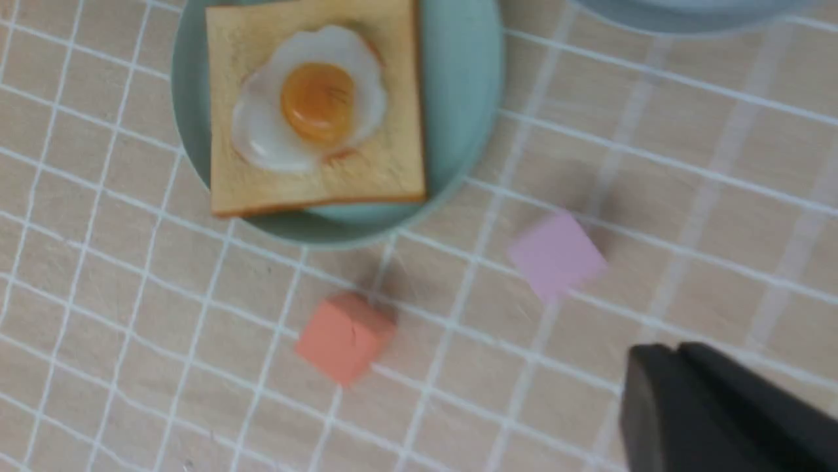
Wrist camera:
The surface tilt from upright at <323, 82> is 74°.
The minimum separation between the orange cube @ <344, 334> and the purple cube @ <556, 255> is 8 centimeters.
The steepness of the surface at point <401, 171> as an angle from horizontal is 4°.
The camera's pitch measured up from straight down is 15°.
